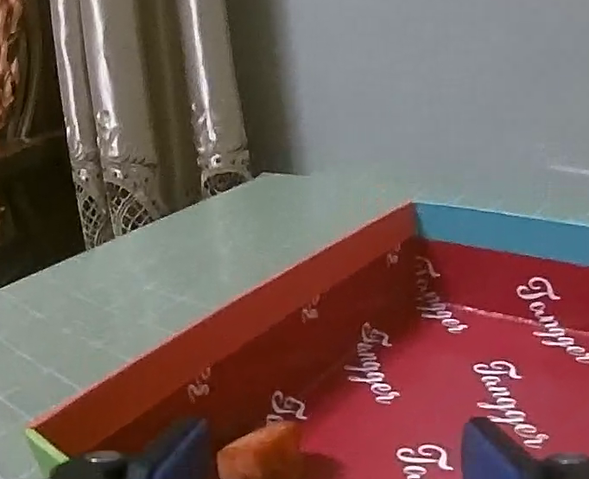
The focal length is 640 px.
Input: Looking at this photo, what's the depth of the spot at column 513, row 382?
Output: 10.9 inches.
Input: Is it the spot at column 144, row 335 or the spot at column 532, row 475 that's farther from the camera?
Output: The spot at column 144, row 335.
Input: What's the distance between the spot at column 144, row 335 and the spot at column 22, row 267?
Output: 20.9 inches.
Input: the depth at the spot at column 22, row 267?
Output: 32.4 inches.
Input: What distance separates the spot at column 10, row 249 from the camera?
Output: 32.4 inches.
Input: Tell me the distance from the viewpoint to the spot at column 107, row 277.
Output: 18.4 inches.
